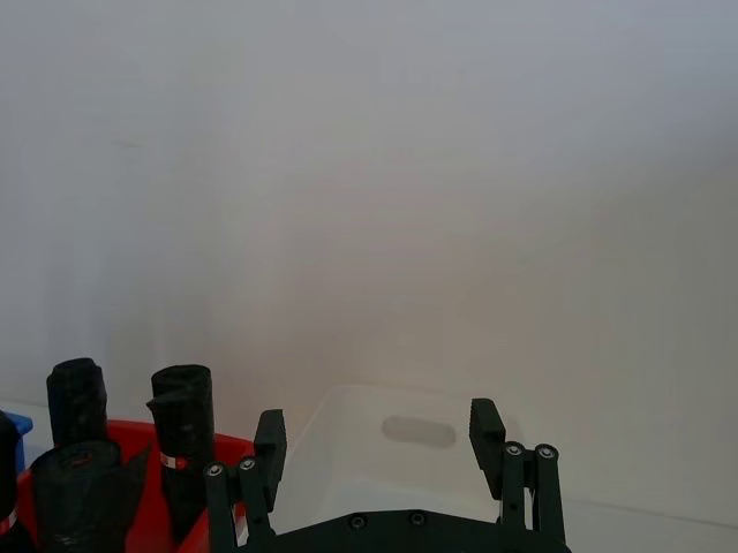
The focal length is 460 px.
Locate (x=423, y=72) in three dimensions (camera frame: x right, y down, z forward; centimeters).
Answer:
(5.5, -19.7, 43.3)

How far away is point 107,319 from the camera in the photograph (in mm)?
559

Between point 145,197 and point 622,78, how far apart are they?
50.0 cm

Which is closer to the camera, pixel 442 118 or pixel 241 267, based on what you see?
pixel 442 118

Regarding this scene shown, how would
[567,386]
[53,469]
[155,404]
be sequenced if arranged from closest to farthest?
1. [53,469]
2. [155,404]
3. [567,386]

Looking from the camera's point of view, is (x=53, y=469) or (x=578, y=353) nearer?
(x=53, y=469)

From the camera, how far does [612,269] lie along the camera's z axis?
0.447 m

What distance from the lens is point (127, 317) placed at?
0.554m

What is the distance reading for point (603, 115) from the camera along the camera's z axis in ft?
1.360

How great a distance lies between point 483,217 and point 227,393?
1.205 ft

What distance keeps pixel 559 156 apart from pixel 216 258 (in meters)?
0.378

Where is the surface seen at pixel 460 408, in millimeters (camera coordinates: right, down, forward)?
(95, 133, 458)

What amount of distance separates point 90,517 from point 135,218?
1.149 feet

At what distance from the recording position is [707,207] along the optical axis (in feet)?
1.370

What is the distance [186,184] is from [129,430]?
26.5cm

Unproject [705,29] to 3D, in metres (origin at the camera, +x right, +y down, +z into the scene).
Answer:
(0.289, -0.212, 0.385)

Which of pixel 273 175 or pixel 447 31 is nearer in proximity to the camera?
pixel 447 31

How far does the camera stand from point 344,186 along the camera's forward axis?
0.474 metres

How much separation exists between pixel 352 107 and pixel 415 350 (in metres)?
0.266

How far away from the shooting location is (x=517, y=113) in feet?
1.404

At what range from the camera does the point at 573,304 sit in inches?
18.22

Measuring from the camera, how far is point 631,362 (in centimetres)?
46.7

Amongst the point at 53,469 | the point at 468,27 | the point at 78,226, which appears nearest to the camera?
the point at 53,469
